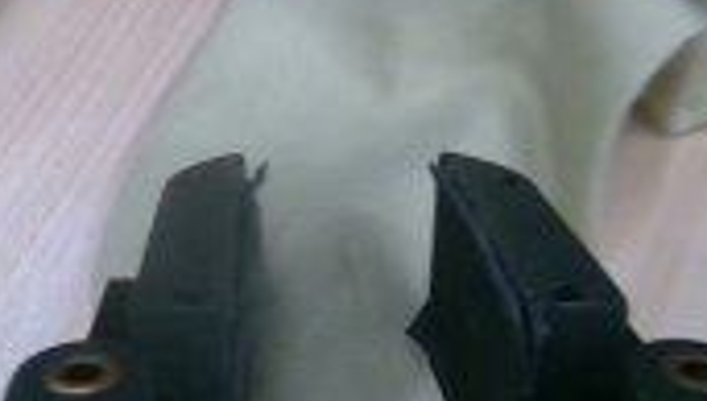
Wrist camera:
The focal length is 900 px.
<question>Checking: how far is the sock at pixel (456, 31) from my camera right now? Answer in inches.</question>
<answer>5.9 inches.</answer>
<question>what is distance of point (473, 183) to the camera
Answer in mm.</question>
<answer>97 millimeters.</answer>
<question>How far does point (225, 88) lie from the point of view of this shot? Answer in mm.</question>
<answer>137 millimeters.</answer>
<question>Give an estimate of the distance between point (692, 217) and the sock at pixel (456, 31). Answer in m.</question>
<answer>0.051 meters.</answer>
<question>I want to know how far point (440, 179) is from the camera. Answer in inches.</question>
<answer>3.9 inches.</answer>
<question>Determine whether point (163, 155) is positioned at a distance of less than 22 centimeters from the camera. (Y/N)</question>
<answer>Y.</answer>
